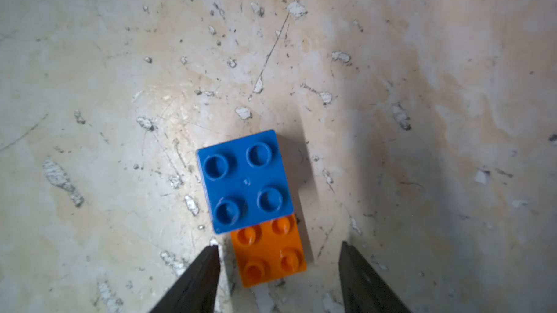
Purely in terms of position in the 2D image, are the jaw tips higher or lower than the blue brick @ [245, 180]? Lower.
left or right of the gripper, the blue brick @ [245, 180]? Left.
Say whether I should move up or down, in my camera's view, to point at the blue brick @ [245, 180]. Up.
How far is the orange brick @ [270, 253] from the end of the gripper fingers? 0.4 centimeters.
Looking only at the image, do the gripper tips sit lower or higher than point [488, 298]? Higher.
